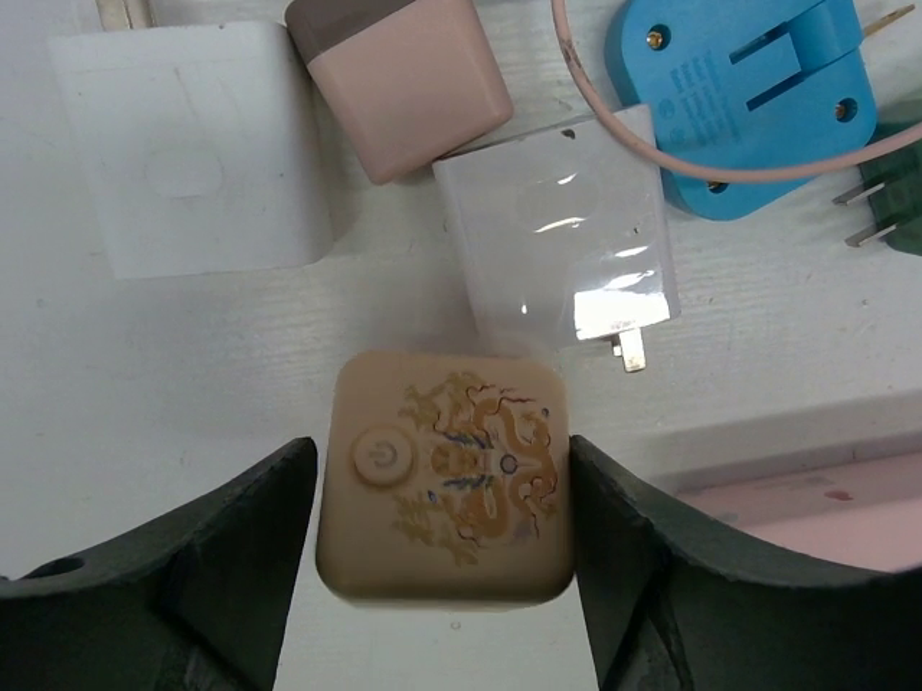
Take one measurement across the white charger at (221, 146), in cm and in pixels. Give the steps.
Real size ≈ 5.4 cm
Endpoints: (82, 162), (319, 136)
Size in the image = sqrt((319 - 82)^2 + (162 - 136)^2) = 238 px
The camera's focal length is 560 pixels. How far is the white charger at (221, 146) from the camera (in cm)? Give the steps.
Depth = focal length * real size / size in the image = 560 * 5.4 / 238 = 12.7 cm
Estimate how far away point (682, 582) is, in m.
0.07
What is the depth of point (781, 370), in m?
0.19
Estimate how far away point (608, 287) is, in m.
0.15
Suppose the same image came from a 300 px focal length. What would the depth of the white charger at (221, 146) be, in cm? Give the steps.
Depth = focal length * real size / size in the image = 300 * 5.4 / 238 = 6.8 cm
